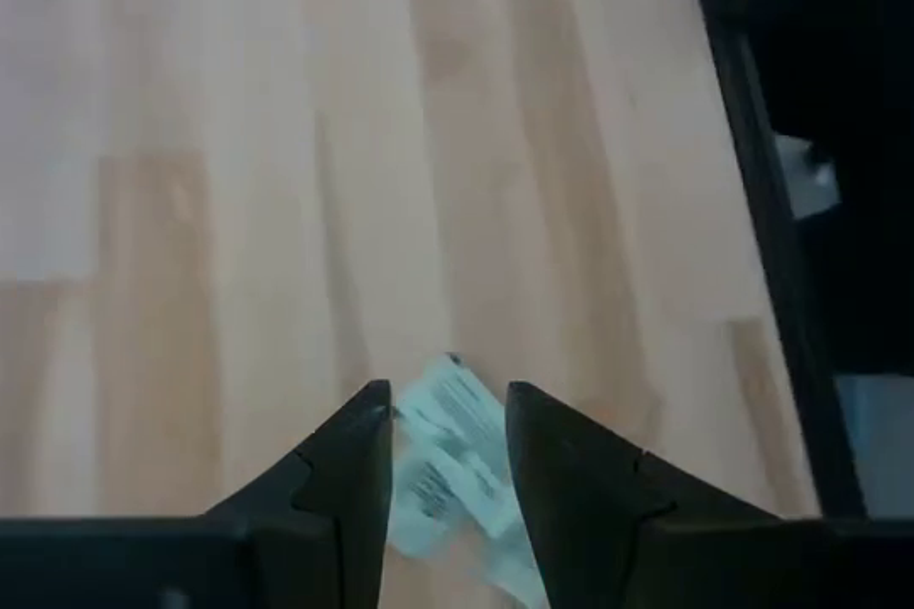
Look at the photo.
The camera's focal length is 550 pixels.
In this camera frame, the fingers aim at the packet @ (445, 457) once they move down.
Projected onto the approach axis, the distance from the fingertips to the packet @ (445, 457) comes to 0.074 m.
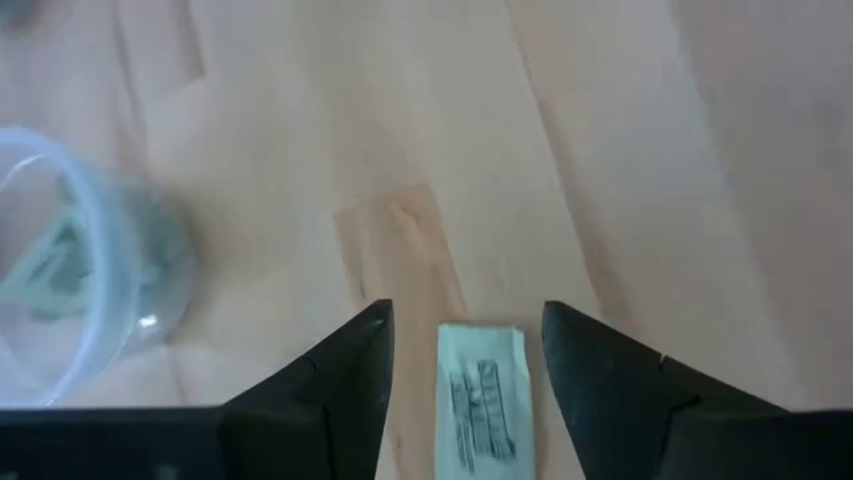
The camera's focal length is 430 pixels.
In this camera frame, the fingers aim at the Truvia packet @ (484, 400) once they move down.
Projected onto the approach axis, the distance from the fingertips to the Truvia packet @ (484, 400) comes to 0.027 m.
